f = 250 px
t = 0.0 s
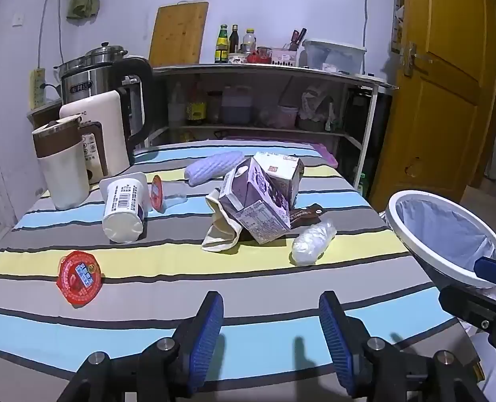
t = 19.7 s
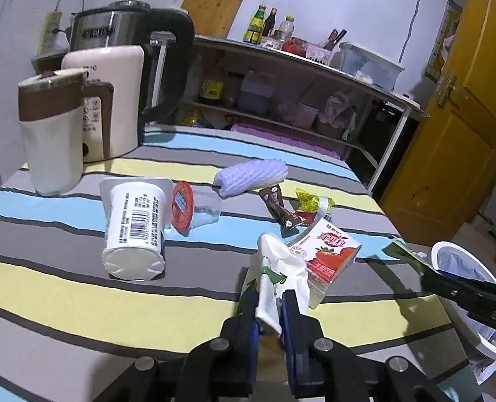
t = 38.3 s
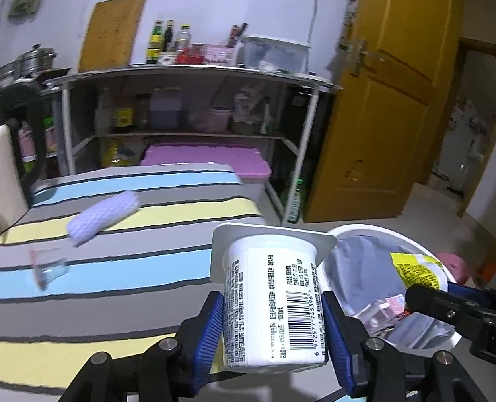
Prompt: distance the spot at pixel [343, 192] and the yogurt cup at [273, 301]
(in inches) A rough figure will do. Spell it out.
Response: Forty-six inches.

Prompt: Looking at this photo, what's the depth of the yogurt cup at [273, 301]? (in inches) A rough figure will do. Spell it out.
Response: Four inches.

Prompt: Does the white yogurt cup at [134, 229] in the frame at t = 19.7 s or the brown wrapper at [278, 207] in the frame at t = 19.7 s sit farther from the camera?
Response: The brown wrapper.

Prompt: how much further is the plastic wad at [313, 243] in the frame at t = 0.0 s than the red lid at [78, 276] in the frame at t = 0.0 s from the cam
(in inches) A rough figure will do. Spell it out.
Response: Two inches.

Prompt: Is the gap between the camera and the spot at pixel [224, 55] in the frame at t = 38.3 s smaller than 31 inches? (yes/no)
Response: No.

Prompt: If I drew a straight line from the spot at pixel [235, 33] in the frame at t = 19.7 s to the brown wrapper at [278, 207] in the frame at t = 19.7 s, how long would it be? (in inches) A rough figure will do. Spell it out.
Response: Forty-five inches.

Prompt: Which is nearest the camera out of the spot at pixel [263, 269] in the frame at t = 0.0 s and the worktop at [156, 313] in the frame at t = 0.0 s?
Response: The worktop at [156, 313] in the frame at t = 0.0 s.

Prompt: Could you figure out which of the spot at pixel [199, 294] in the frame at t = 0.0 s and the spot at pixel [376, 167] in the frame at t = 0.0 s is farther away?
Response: The spot at pixel [376, 167] in the frame at t = 0.0 s.

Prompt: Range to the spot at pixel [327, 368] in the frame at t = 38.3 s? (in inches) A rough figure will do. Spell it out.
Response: Six inches.

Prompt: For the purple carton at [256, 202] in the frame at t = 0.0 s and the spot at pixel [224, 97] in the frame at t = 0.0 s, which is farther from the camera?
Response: The spot at pixel [224, 97] in the frame at t = 0.0 s.

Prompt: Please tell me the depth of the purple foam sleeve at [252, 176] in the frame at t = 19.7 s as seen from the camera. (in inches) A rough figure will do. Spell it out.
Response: Eleven inches.

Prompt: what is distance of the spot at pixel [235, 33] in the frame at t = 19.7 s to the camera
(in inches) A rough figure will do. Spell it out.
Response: Forty inches.

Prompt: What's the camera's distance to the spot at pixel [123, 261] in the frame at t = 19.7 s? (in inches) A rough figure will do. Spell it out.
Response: Six inches.

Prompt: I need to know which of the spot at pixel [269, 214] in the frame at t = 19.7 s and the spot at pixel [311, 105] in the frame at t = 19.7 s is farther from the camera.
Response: The spot at pixel [311, 105] in the frame at t = 19.7 s.

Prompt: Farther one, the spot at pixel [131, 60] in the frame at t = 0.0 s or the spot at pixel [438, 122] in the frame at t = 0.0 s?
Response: The spot at pixel [438, 122] in the frame at t = 0.0 s.

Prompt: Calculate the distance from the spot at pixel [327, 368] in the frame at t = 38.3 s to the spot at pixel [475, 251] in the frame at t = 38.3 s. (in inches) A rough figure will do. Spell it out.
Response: Eighty inches.

